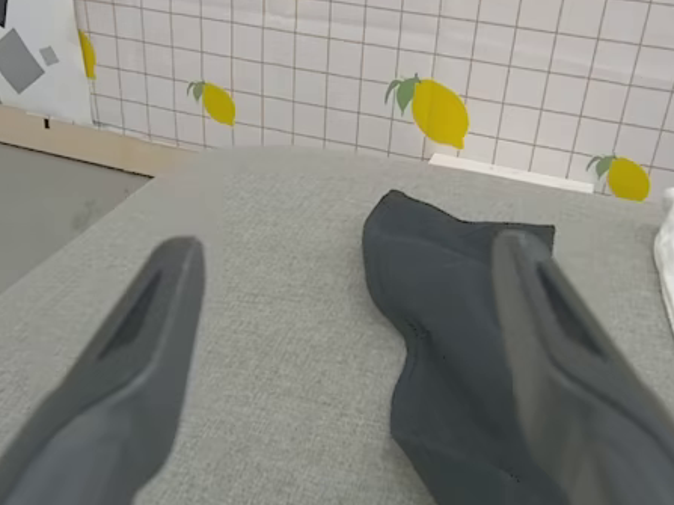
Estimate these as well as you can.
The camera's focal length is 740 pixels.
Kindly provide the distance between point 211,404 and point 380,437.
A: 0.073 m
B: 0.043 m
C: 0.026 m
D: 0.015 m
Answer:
A
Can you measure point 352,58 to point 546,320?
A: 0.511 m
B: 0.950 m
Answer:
B
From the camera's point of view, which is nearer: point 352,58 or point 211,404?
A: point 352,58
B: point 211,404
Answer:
B
